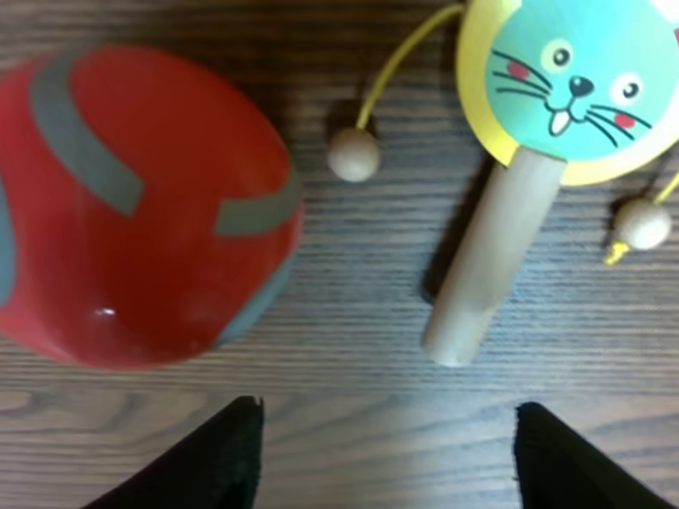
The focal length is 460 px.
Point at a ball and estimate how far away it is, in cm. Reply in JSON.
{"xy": [120, 207], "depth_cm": 6.1}
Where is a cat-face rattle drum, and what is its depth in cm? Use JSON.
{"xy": [592, 72], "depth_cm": 8.7}
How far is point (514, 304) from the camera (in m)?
0.13
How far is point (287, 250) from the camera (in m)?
0.09
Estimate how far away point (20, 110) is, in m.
0.06
